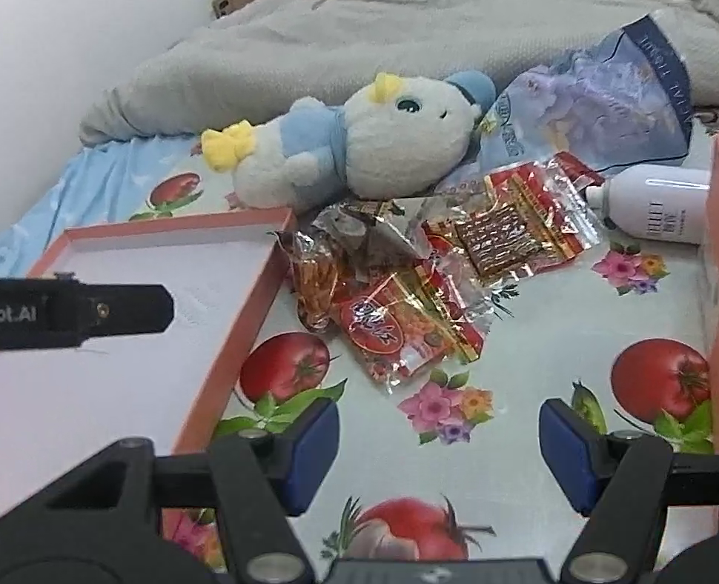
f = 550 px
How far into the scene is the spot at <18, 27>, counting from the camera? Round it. 1.03 meters
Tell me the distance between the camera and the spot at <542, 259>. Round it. 0.40 meters
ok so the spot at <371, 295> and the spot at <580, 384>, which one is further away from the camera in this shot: The spot at <371, 295>
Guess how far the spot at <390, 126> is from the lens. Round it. 0.45 meters
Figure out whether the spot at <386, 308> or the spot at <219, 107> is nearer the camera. The spot at <386, 308>
